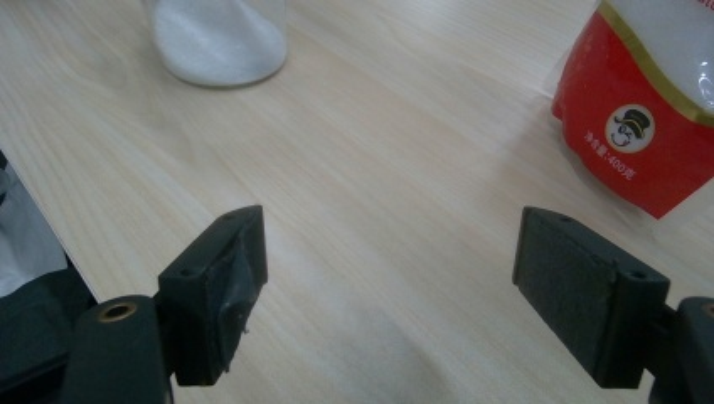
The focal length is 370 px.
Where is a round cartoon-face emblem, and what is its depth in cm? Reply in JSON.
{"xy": [630, 122], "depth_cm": 16.6}
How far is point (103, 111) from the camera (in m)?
0.20
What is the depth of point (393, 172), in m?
0.19
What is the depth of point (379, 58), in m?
0.26
